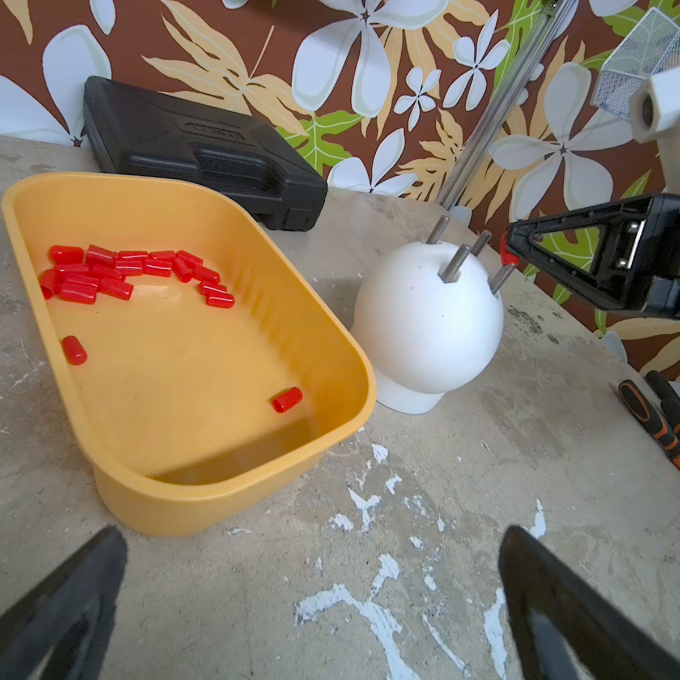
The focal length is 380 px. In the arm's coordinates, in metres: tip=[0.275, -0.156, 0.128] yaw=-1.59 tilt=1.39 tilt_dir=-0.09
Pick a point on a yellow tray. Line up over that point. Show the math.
Yellow tray: pixel (190, 447)
Spot straight below the gripper: (219, 678)
Gap right in the image: about -0.038 m
Gap up in the image: about 0.096 m
Image right, in the arm's axes = (cos(yaw), sin(yaw)) = (cos(-1.59), sin(-1.59)) = (-0.019, -1.000)
Image up, in the arm's axes = (-sin(yaw), cos(yaw)) = (1.000, -0.019)
Move = gap right * image right + gap up * image up = -0.038 * (-0.019, -1.000) + 0.096 * (1.000, -0.019) = (0.097, 0.036) m
Target = tip + move = (0.275, -0.156) + (0.097, 0.036) = (0.372, -0.120) m
Distance to move = sqrt(0.097^2 + 0.036^2) = 0.103 m
Lined up before the move (within 0.02 m)? 0.103 >= 0.02, so no
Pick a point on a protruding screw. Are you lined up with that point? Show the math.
Protruding screw: pixel (462, 253)
Spot straight below the gripper: (219, 678)
Gap right in the image: about 0.104 m
Gap up in the image: about 0.200 m
Image right, in the arm's axes = (cos(yaw), sin(yaw)) = (cos(-1.59), sin(-1.59)) = (-0.019, -1.000)
Image up, in the arm's axes = (-sin(yaw), cos(yaw)) = (1.000, -0.019)
Move = gap right * image right + gap up * image up = 0.104 * (-0.019, -1.000) + 0.200 * (1.000, -0.019) = (0.198, -0.108) m
Target = tip + move = (0.275, -0.156) + (0.198, -0.108) = (0.473, -0.264) m
Distance to move = sqrt(0.198^2 + (-0.108)^2) = 0.226 m
Lined up (within 0.02 m)? 0.226 >= 0.02, so no
